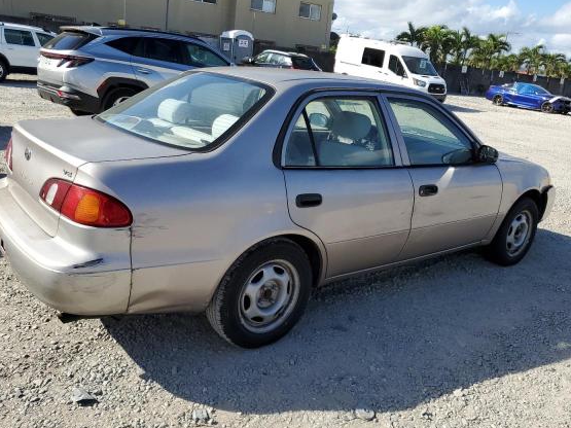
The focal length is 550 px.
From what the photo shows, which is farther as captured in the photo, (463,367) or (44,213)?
(463,367)

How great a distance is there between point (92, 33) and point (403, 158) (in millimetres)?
7240

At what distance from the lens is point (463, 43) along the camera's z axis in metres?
45.9

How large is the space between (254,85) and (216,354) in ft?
5.47

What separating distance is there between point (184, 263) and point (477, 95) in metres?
39.2

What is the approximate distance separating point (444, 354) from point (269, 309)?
1179 mm

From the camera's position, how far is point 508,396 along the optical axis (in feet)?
10.3

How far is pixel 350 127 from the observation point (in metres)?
3.75

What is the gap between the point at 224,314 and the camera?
3.07m

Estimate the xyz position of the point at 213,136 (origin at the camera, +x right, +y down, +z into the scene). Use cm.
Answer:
(-41, -44, 312)

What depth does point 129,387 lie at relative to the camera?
114 inches

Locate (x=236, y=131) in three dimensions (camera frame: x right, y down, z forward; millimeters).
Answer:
(-278, -467, 3071)

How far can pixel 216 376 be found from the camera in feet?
10.0

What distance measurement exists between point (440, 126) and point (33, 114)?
8783mm

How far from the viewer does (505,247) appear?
4932mm

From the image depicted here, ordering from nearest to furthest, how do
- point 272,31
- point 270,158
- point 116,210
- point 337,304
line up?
point 116,210 → point 270,158 → point 337,304 → point 272,31

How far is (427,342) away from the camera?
3.63 m

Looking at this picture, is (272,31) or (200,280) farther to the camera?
(272,31)

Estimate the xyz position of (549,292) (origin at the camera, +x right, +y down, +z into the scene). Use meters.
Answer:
(2.26, 0.67, 4.64)

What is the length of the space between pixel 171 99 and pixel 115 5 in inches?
1067

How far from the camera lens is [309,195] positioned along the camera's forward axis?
321 cm

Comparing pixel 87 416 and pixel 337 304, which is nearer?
pixel 87 416

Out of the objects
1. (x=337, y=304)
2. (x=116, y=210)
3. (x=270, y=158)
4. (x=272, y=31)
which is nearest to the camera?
(x=116, y=210)
